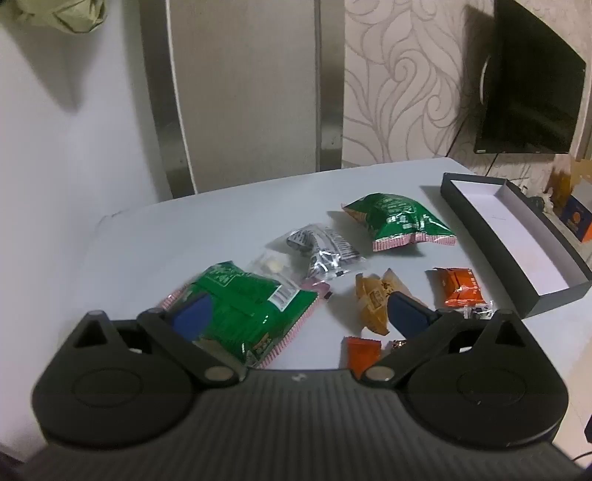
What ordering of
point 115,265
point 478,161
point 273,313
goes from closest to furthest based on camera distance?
point 273,313 < point 115,265 < point 478,161

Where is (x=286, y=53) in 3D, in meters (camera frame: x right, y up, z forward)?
(-0.028, 0.328, 0.439)

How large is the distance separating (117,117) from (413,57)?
69.7cm

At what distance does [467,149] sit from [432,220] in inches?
25.87

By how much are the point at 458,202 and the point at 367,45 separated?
0.401 m

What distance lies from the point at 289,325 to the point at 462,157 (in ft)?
2.764

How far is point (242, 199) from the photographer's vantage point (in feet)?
1.472

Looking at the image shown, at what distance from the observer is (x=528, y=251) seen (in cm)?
32.6

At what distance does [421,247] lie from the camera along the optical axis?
0.347 metres

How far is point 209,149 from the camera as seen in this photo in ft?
1.669

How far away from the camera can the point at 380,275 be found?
1.017ft

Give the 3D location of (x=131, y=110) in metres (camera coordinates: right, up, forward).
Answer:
(-0.346, 0.240, 0.445)

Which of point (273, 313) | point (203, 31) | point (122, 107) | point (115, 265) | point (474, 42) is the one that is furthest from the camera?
point (474, 42)

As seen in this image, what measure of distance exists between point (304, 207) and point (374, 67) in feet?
1.308

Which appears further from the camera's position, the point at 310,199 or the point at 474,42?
the point at 474,42

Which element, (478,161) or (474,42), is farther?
(478,161)

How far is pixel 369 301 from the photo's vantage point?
238 mm

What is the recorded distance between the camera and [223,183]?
561 millimetres

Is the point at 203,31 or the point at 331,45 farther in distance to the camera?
the point at 331,45

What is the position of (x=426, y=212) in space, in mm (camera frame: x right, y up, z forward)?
(151, 19, 305)

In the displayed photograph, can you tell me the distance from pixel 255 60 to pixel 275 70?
4.3 centimetres

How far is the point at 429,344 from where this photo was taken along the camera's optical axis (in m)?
0.065

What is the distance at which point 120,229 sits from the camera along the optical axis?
1.277 feet
